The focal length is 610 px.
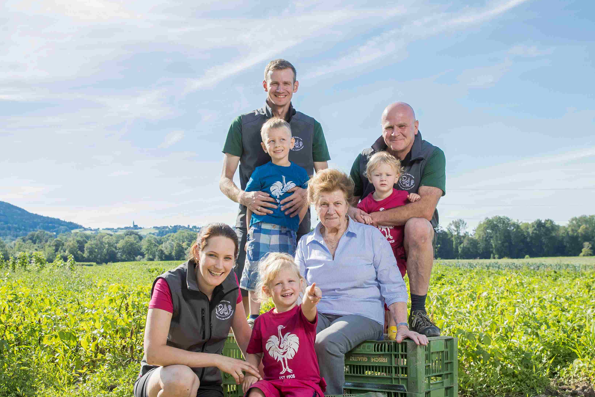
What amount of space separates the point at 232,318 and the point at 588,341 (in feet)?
13.6

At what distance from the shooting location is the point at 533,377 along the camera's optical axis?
548cm

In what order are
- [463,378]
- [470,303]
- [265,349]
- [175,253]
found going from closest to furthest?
[265,349] < [463,378] < [470,303] < [175,253]

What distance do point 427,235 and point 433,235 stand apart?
0.38ft

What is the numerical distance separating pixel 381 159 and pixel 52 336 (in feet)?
14.3

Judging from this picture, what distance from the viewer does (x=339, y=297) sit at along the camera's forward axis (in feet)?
13.5

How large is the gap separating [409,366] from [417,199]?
1325 mm

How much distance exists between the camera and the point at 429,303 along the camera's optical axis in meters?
7.31

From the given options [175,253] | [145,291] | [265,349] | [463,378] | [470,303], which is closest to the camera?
[265,349]

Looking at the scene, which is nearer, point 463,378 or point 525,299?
point 463,378

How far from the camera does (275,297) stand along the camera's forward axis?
144 inches

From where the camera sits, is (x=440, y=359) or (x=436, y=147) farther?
(x=436, y=147)

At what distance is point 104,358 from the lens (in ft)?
23.1

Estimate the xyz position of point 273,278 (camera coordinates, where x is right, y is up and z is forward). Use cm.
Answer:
(-14, -48, 364)

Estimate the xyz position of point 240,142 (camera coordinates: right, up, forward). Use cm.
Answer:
(-48, 47, 519)

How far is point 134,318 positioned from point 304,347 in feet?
13.9

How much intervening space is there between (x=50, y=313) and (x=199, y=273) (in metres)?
4.56

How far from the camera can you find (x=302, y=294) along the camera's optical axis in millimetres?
3815

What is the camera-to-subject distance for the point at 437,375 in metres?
4.00

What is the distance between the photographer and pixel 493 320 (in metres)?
6.49

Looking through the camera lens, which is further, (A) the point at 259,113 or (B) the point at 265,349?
(A) the point at 259,113

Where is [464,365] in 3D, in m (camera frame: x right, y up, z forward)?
(1.62, -1.62, 5.72)

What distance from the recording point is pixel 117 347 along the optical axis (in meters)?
7.03
